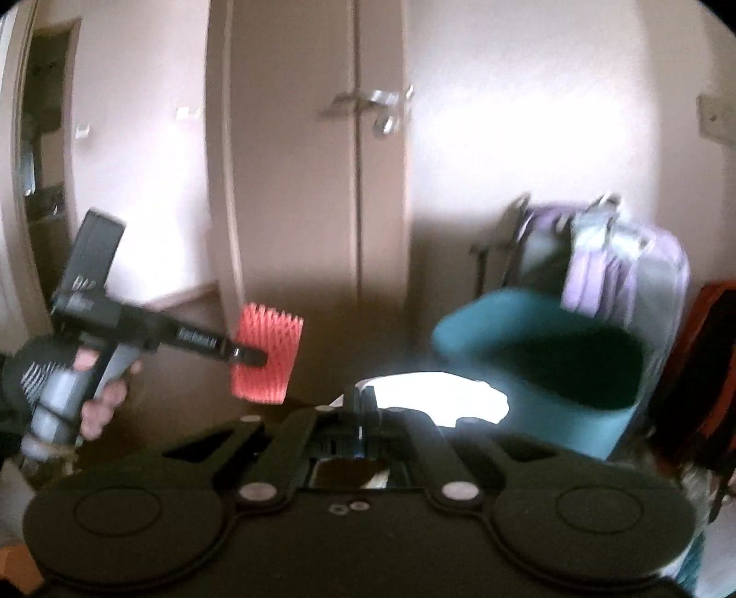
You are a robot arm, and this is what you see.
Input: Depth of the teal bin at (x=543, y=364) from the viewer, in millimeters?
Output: 445
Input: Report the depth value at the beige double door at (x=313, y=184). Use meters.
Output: 0.876
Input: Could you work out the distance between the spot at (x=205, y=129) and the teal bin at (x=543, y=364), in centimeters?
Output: 122.3
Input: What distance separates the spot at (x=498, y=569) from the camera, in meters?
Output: 0.036
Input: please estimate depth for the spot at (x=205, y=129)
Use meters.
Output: 1.002
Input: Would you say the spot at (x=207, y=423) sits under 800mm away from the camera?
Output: Nope
